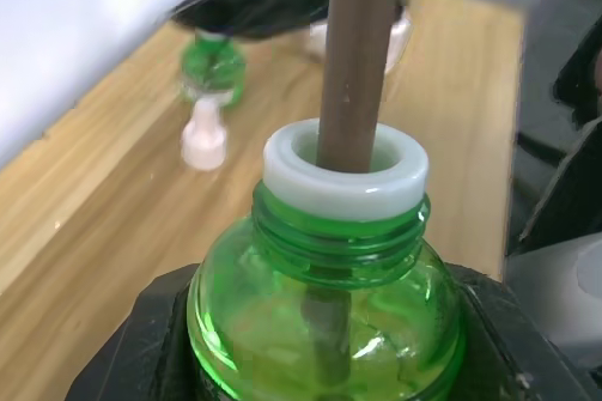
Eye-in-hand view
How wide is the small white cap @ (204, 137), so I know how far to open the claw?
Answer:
Approx. 2.8 centimetres.
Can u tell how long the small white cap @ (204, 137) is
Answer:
Approx. 4.4 centimetres.
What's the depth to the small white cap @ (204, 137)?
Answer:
Approx. 29.1 centimetres.
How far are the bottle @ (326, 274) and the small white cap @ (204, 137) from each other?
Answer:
Approx. 24.2 centimetres.
